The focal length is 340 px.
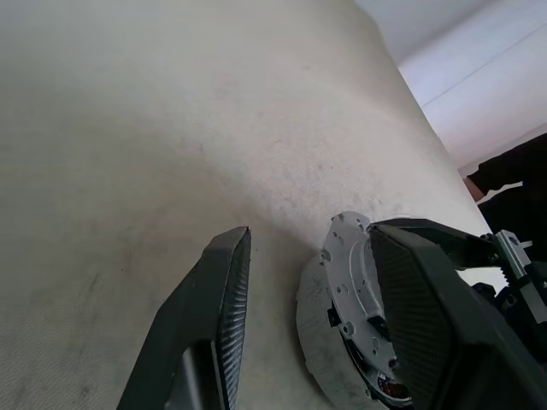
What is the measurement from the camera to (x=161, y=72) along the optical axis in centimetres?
17.2

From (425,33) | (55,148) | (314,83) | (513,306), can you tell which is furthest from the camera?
(425,33)

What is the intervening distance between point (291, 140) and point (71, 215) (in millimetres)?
152

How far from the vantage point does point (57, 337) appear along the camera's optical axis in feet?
0.293

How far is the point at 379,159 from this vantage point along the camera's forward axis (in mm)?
324

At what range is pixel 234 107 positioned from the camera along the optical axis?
203mm

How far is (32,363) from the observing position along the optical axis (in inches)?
3.27

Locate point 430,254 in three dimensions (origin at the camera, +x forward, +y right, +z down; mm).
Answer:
(77, 36, 11)

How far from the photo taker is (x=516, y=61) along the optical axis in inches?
38.36

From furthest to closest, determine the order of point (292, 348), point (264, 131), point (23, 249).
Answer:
point (264, 131), point (292, 348), point (23, 249)

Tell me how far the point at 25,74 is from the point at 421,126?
0.547 m

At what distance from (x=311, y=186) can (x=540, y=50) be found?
3.699 ft

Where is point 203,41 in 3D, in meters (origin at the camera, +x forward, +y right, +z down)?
(0.215, -0.046, -0.107)

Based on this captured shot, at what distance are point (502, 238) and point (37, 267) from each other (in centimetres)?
20.5

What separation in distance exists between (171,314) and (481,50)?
1.202 m

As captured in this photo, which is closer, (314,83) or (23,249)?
(23,249)

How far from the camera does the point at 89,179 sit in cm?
11.9

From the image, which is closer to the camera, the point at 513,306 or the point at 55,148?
the point at 55,148

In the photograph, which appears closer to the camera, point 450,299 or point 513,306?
point 450,299

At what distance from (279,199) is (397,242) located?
0.357ft

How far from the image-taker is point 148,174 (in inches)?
5.38

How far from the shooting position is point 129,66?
0.158 metres

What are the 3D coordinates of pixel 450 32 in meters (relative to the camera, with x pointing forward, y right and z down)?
(0.920, 0.490, -0.487)
